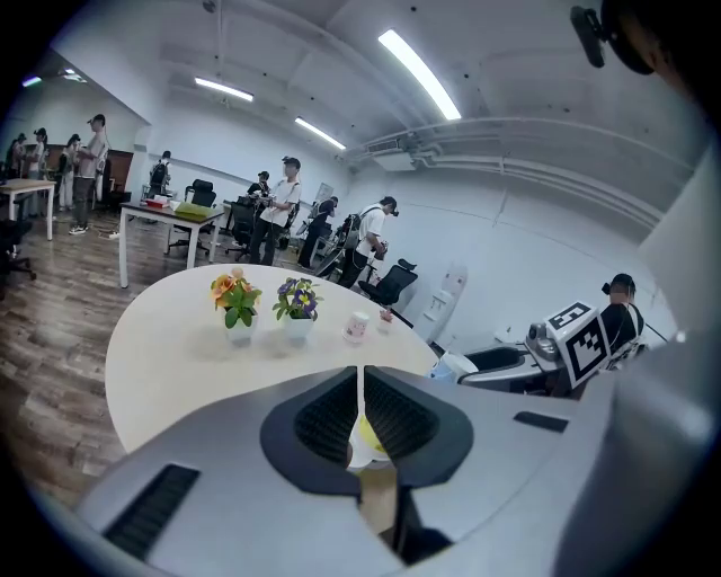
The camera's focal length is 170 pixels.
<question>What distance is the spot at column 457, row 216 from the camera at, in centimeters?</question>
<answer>About 245.2 cm.</answer>
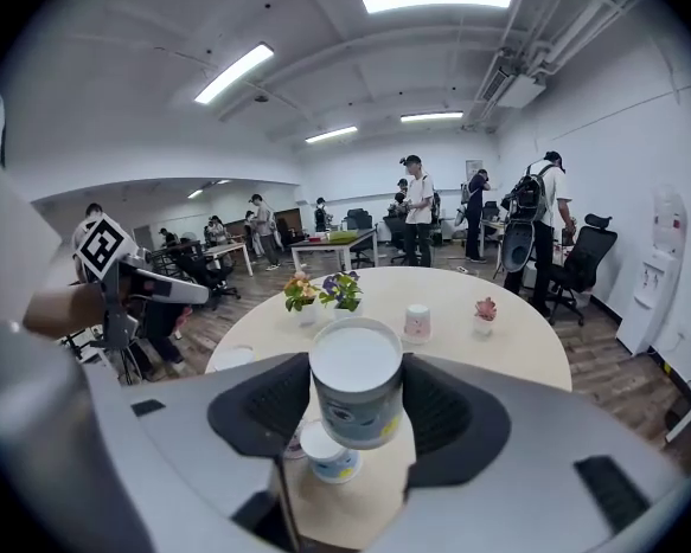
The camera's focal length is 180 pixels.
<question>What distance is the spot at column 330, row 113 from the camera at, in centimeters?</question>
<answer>About 311.9 cm.</answer>
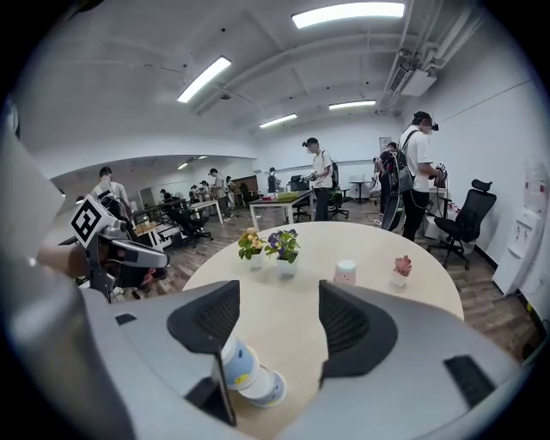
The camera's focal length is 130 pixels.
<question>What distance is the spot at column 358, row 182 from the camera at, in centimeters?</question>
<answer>About 386.7 cm.</answer>
